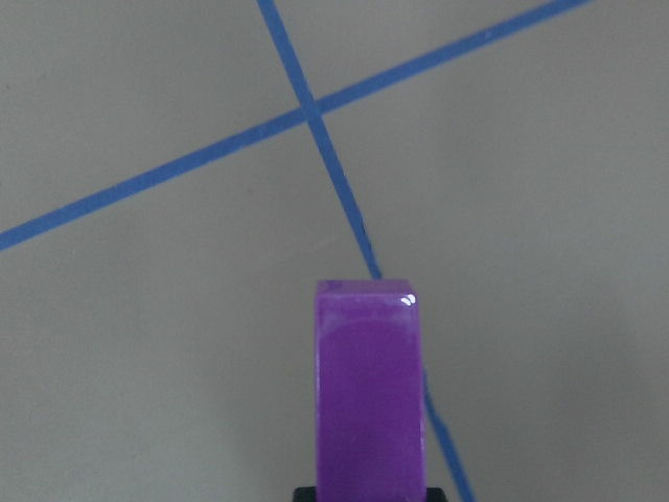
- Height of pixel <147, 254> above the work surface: 0cm
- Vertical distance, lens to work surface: 32cm
